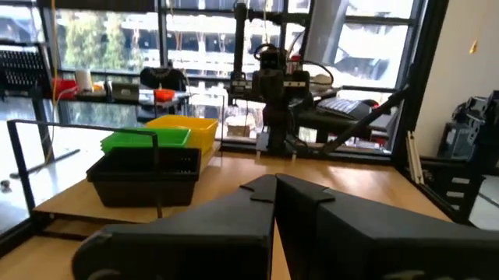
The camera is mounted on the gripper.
The black basket located at <130, 186>: how long? Use cm. Answer: approximately 17 centimetres
Guess how far the green basket located at <172, 136> is from the lens. Use cm. Answer: approximately 61 centimetres
I need to know which is nearer the camera, the black basket located at <130, 186> or the yellow basket located at <201, 134>. Answer: the black basket
